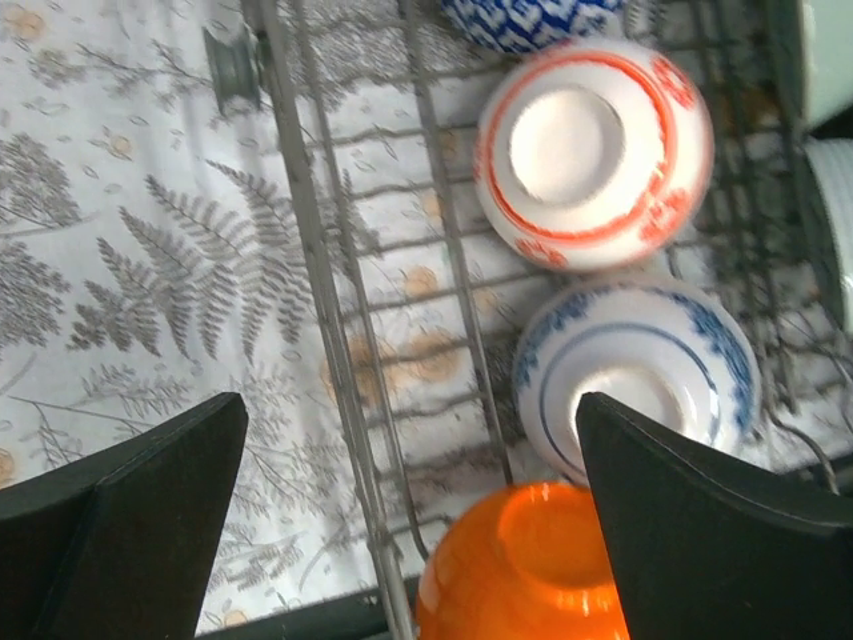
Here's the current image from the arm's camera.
**Question:** How far must I push the gripper forward so the fingertips line up with the blue-and-white bowl located at (633, 339)? No need to be exact.
**Answer:** 3 inches forward.

**Question:** Can you confirm the blue-and-white bowl located at (633, 339) lies to the right of the end effector? Answer yes or no.
**Answer:** Yes.

